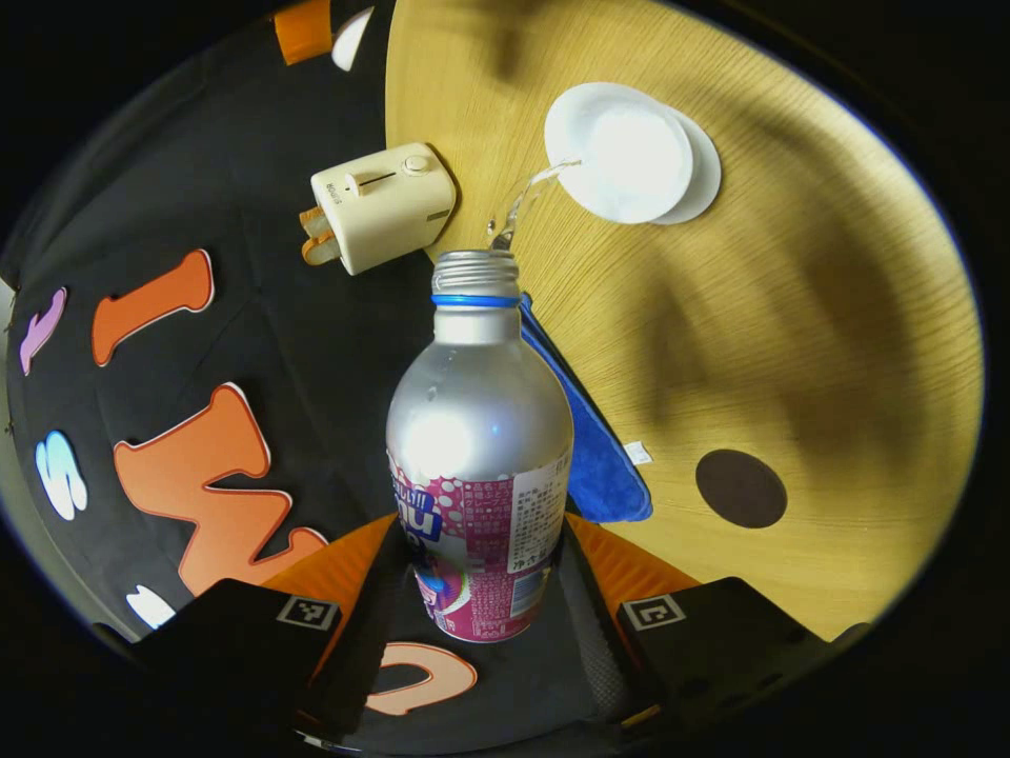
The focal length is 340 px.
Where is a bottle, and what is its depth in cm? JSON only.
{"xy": [477, 419], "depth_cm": 8.7}
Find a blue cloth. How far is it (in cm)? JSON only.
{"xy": [608, 487], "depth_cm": 37.2}
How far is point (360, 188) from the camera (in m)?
0.296
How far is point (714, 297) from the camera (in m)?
0.157
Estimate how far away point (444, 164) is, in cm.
33.5
